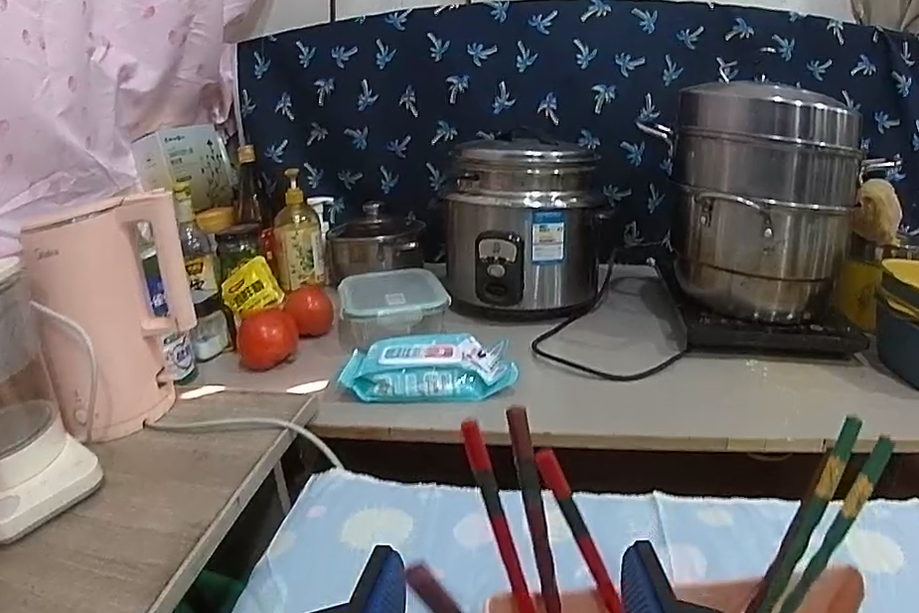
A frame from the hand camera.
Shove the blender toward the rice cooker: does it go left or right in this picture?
right
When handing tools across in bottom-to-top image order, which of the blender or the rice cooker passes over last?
the rice cooker
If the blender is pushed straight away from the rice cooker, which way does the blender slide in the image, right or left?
left
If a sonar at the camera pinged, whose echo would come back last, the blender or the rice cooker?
the rice cooker
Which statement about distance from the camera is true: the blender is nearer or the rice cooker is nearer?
the blender is nearer
